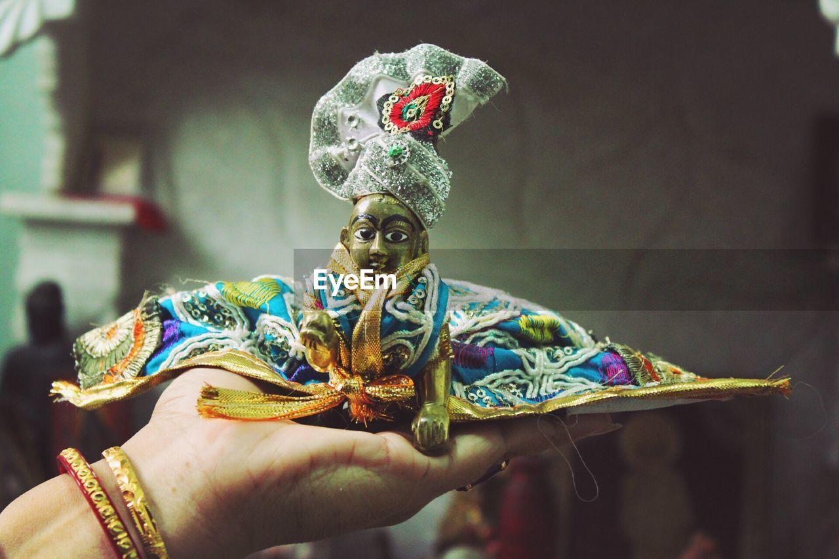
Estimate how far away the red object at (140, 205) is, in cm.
84.0
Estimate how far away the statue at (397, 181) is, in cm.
46.9
